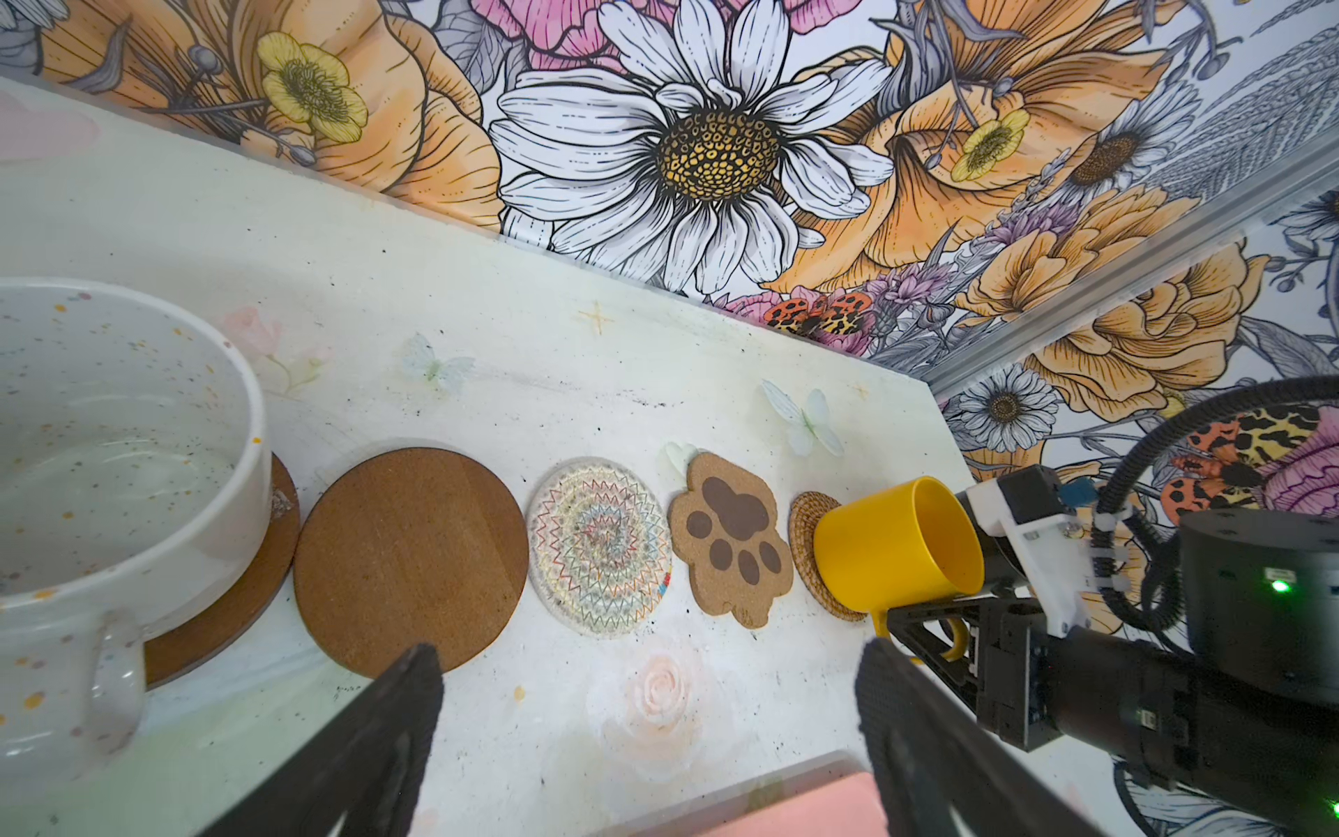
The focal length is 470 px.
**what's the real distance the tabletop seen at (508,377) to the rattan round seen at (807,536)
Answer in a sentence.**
A straight line from the tabletop seen at (508,377) to the rattan round seen at (807,536) would be 281 millimetres long.

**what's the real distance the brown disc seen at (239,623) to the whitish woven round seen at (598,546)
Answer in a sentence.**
A straight line from the brown disc seen at (239,623) to the whitish woven round seen at (598,546) would be 172 millimetres long.

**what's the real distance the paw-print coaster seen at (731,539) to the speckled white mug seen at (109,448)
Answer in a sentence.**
A straight line from the paw-print coaster seen at (731,539) to the speckled white mug seen at (109,448) would be 340 millimetres long.

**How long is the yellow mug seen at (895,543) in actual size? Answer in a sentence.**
Based on the photo, the length of the yellow mug seen at (895,543) is estimated at 124 millimetres.

